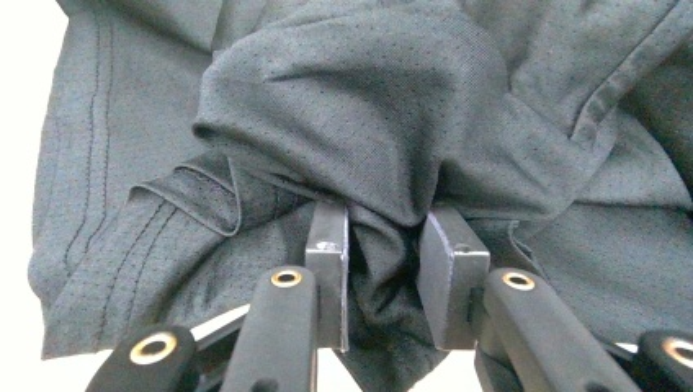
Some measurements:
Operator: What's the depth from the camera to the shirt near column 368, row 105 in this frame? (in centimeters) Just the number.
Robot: 9.0
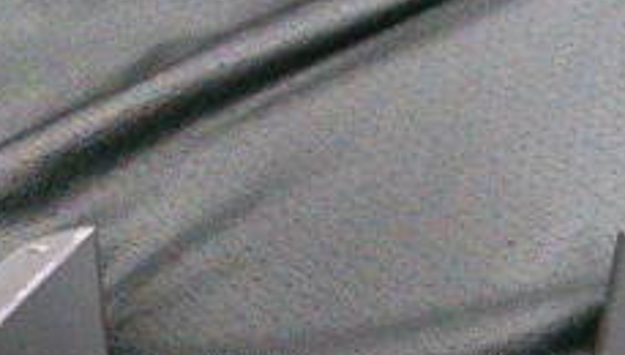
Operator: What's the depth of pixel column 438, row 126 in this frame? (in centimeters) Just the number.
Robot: 13.3
